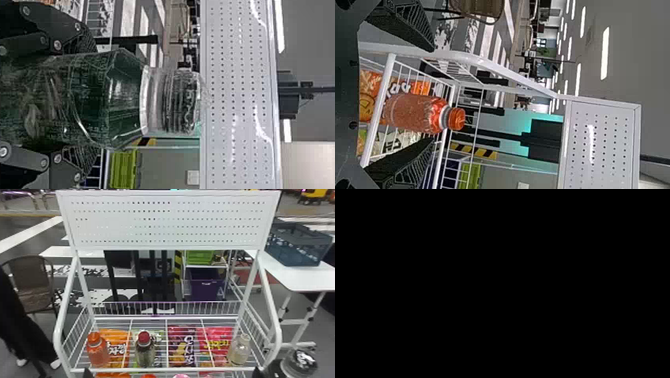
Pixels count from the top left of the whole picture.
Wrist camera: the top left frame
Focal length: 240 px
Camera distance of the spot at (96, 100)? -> approx. 11.7 cm
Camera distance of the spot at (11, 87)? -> approx. 13.0 cm
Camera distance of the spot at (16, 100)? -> approx. 12.9 cm
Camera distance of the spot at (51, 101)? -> approx. 12.4 cm
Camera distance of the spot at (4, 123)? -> approx. 13.1 cm
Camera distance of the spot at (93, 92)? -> approx. 11.6 cm
